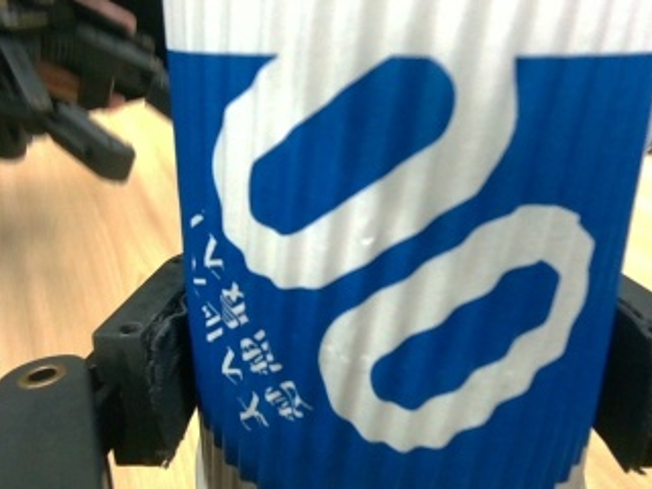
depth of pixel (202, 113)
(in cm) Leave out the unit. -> 5.3
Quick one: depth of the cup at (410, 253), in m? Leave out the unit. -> 0.048
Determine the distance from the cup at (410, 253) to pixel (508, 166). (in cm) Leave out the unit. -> 1.4
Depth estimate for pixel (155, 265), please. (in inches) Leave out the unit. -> 13.0
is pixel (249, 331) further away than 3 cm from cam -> yes
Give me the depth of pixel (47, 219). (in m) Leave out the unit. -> 0.370
